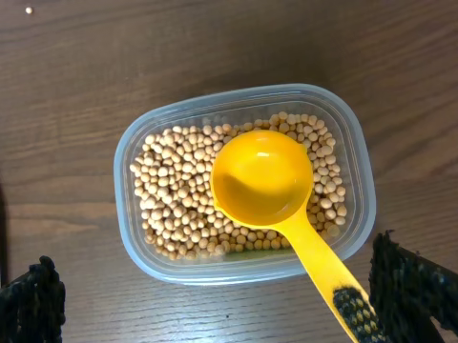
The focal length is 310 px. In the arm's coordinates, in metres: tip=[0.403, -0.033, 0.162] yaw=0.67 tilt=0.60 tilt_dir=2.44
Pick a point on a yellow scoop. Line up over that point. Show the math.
Yellow scoop: at (261, 181)
Going straight down, the gripper lands at: (229, 249)
Error right in the image ≈ 0.022 m
Error up in the image ≈ 0.046 m
Image right, in the arm's axes = (cos(yaw), sin(yaw)) = (cos(0.67), sin(0.67)) = (0.784, 0.621)
Image up, in the arm's axes = (-sin(yaw), cos(yaw)) = (-0.621, 0.784)
Move = error right · image right + error up · image up = 0.022 · (0.784, 0.621) + 0.046 · (-0.621, 0.784) = (-0.011, 0.050) m
Goal = tip + move = (0.403, -0.033) + (-0.011, 0.050) = (0.392, 0.017) m
Distance to move = √((-0.011)² + 0.050²) = 0.051 m
Lined up before moving (within 0.02 m)? 0.051 ≥ 0.02, so no
